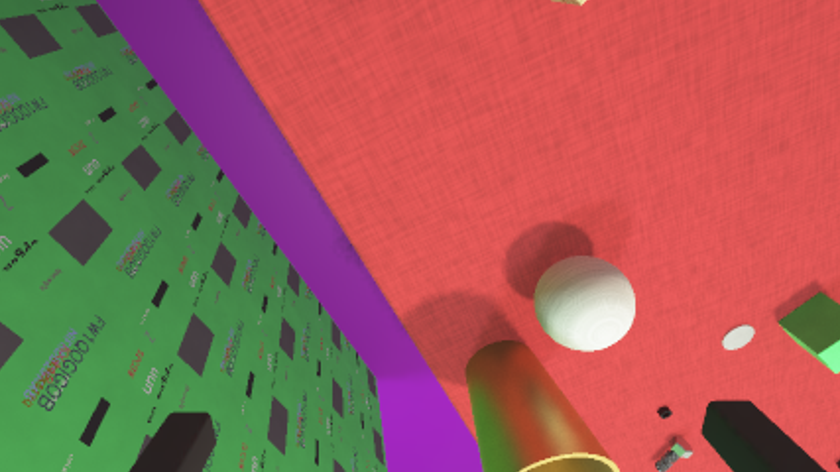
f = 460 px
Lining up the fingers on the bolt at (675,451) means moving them 23.0 cm to the right and 23.6 cm down.
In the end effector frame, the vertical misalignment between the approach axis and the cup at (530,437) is 11.0 cm down.
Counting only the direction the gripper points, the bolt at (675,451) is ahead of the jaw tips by 24.1 cm.
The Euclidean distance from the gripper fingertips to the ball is 17.3 cm.
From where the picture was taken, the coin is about 35.6 cm away.
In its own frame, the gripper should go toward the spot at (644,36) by 10.8 cm to the right and 9.3 cm up.
